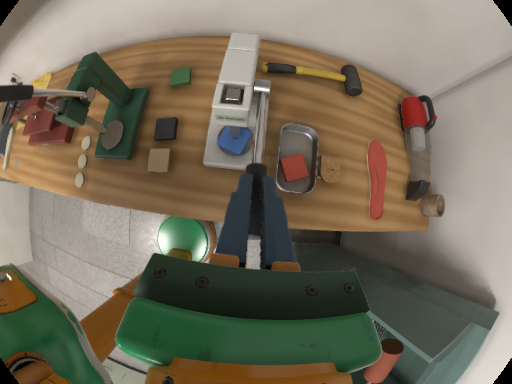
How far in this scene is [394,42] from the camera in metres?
0.33

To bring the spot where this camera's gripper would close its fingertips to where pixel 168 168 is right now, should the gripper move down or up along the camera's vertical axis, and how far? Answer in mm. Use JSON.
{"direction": "up", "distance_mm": 49}

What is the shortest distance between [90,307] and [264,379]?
2.42 meters

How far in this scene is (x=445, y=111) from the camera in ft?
1.40

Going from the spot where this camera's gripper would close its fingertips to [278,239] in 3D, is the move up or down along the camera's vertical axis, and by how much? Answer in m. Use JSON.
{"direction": "down", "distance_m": 0.032}

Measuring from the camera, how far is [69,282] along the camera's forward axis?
1.10m

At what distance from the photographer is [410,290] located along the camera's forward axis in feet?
1.43

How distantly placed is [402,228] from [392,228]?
58 millimetres

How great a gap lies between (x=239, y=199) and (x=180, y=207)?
0.35 metres

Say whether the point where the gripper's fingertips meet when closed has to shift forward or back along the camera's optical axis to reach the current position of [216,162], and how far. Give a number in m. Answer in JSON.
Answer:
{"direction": "forward", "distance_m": 0.241}

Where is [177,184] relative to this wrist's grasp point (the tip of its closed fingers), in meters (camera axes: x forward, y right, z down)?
(0.260, -0.196, -0.010)

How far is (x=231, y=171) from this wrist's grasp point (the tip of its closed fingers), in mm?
283

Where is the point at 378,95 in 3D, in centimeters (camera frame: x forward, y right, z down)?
(49.9, 44.6, -35.1)

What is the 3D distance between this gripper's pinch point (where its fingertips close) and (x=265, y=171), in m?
0.02

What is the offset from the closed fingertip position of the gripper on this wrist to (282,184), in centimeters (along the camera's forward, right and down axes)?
(28.0, 6.4, -1.0)

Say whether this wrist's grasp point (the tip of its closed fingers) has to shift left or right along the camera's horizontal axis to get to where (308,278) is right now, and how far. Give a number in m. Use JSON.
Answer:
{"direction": "right", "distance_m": 0.018}

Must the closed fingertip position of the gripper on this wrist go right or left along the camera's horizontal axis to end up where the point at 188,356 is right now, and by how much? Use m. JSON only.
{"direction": "left", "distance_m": 0.017}

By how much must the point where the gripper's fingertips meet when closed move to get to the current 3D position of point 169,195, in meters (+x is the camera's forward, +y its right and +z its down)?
(0.257, -0.217, 0.017)

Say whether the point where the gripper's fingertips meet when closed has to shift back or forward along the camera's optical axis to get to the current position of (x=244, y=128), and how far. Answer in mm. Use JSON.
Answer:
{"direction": "forward", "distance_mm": 223}

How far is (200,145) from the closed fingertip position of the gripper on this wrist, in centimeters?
32.2
